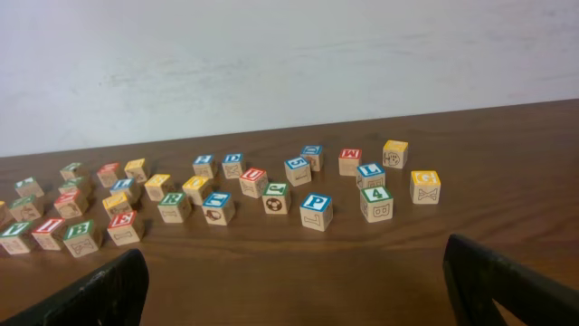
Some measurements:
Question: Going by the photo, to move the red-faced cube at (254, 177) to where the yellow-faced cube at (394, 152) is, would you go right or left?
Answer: Right.

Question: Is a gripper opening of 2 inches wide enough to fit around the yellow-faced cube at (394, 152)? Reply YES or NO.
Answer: YES.

